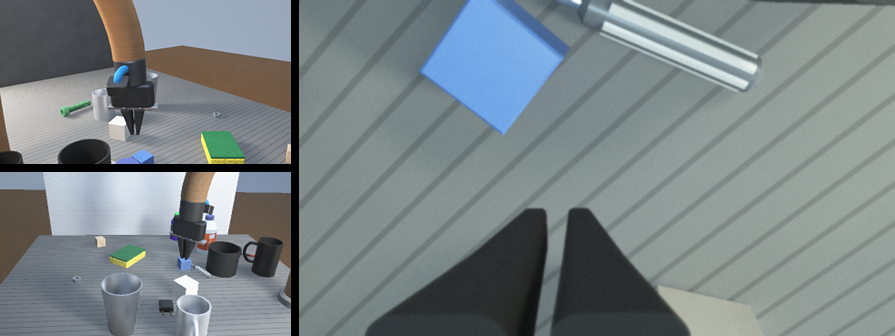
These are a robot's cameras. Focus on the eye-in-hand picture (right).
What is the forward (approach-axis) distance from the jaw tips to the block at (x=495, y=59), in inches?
Close to 0.9 in.
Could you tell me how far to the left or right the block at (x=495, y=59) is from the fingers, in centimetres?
My estimate is 2.0 cm left.
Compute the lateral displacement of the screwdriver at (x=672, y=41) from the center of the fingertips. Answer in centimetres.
Roughly 3.8 cm right for the screwdriver at (x=672, y=41).
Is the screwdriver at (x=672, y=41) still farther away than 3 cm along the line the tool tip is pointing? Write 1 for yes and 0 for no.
1
